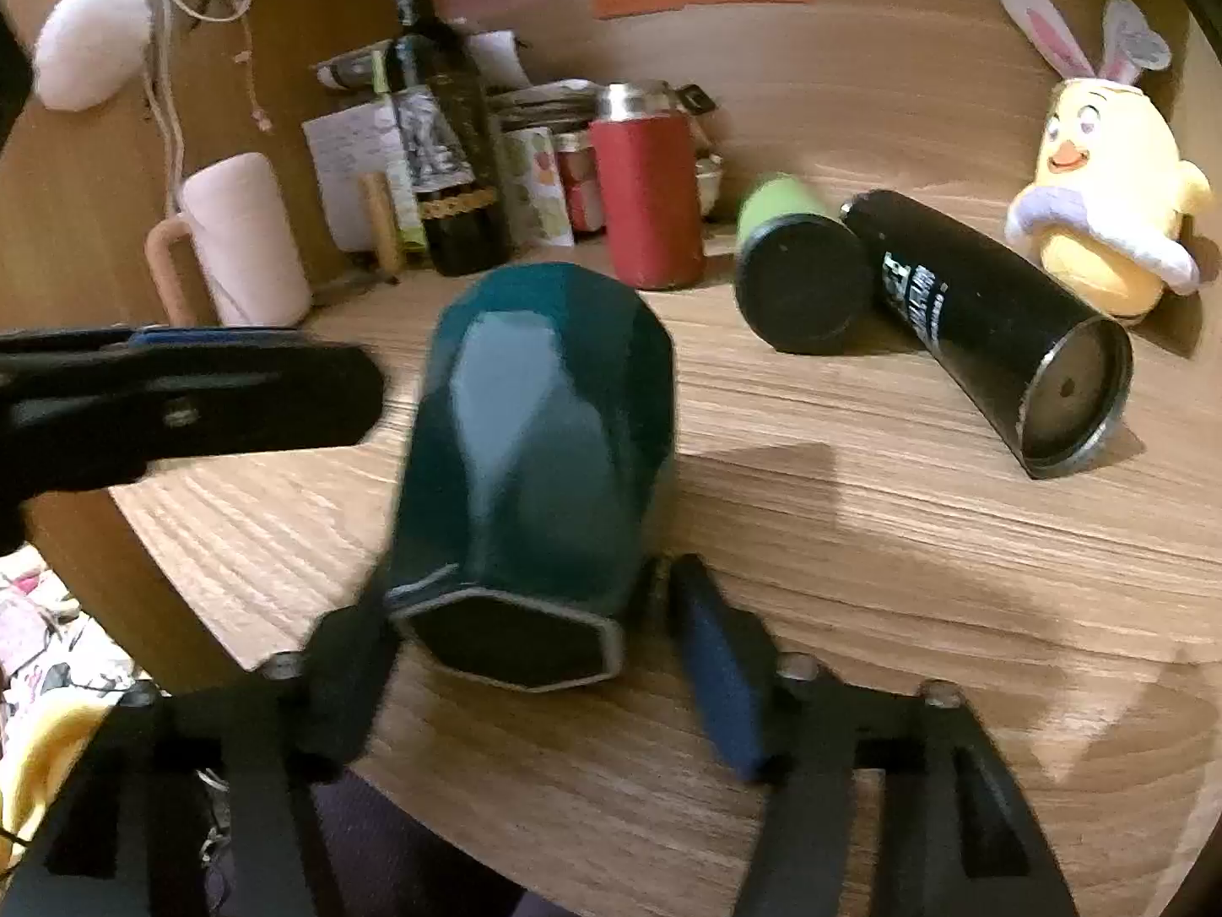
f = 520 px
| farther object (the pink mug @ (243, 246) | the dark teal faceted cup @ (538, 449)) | the pink mug |
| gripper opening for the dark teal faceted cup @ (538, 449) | 2 in |
